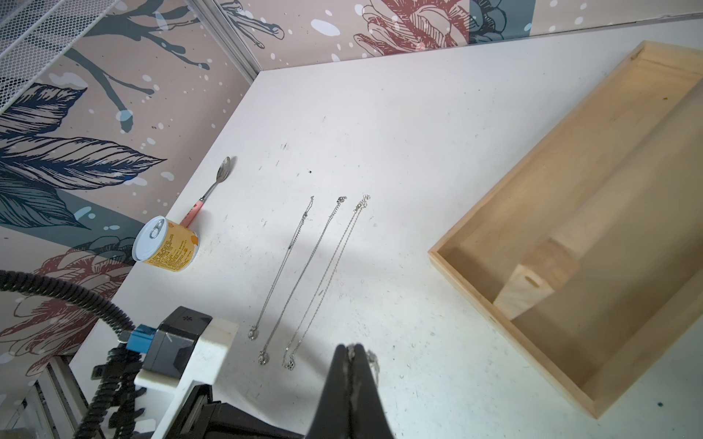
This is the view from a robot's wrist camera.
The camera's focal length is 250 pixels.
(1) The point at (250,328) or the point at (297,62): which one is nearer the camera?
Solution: the point at (250,328)
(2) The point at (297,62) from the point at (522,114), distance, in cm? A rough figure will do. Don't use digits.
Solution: fifty-two centimetres
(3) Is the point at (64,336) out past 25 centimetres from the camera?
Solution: yep
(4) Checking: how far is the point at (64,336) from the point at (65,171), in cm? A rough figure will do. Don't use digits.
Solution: thirty centimetres
